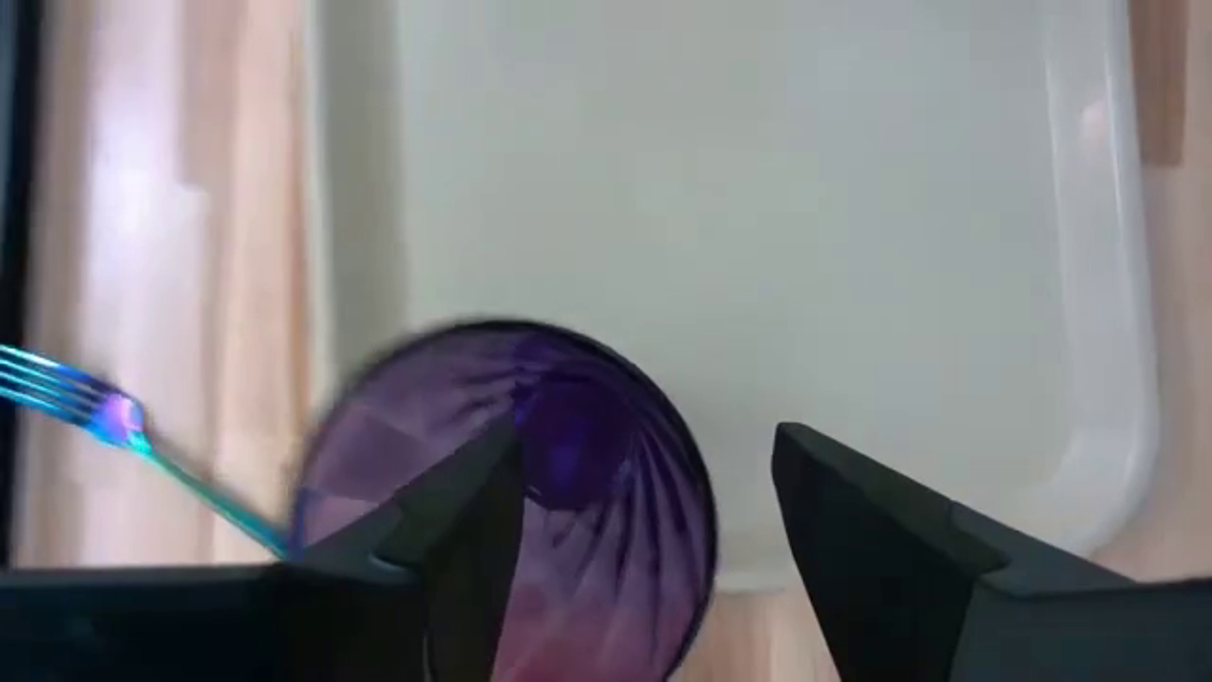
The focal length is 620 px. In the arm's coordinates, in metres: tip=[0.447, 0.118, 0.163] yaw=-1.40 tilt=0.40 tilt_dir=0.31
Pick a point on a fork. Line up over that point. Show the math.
Fork: pixel (44, 385)
Going straight down, the gripper lands at: (657, 406)
Offset right in the image ~ -0.290 m
Offset up in the image ~ 0.012 m
Image right, in the arm's axes = (cos(yaw), sin(yaw)) = (cos(-1.40), sin(-1.40)) = (0.170, -0.985)
Image up, in the arm's axes = (-sin(yaw), cos(yaw)) = (0.985, 0.170)
Move = offset right * image right + offset up * image up = -0.290 * (0.170, -0.985) + 0.012 * (0.985, 0.170) = (-0.037, 0.288) m
New position = tip + move = (0.447, 0.118) + (-0.037, 0.288) = (0.410, 0.406) m
Length of the move = sqrt((-0.037)**2 + 0.288**2) = 0.290 m
Lined up already (within 0.02 m)? 0.290 >= 0.02, so no
